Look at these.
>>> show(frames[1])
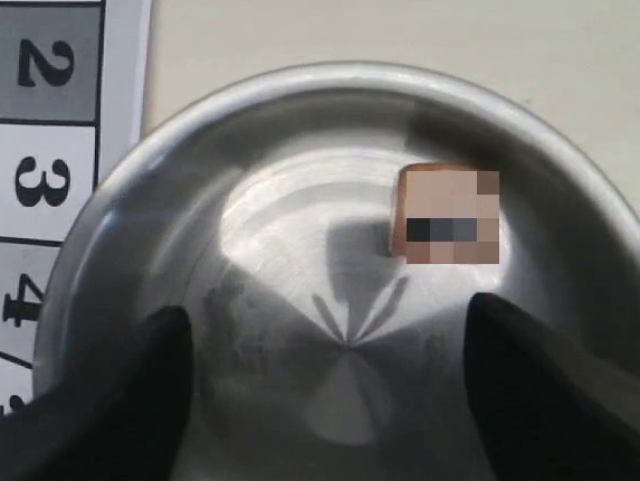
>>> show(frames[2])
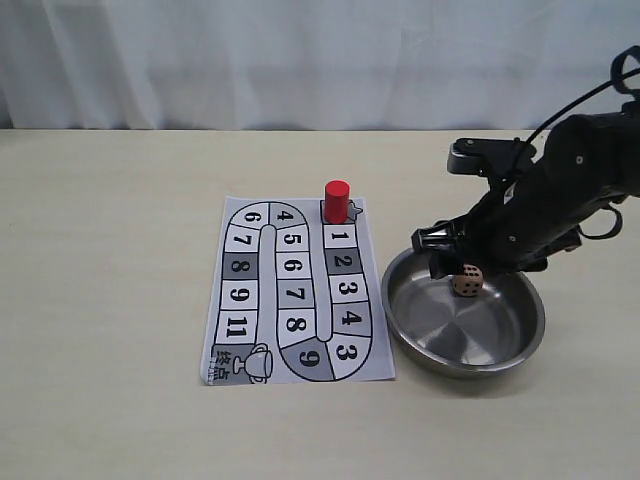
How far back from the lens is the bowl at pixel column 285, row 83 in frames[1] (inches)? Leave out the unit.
6.1
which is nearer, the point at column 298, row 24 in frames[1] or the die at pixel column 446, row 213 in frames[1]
die at pixel column 446, row 213 in frames[1]
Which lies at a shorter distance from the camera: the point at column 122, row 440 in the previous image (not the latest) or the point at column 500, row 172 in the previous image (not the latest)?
point at column 122, row 440 in the previous image (not the latest)
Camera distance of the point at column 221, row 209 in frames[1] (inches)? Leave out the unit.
7.7
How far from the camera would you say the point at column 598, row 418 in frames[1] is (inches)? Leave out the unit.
2.8
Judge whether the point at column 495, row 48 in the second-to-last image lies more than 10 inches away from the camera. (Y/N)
N.
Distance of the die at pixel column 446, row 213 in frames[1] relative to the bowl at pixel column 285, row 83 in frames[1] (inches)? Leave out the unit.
2.4
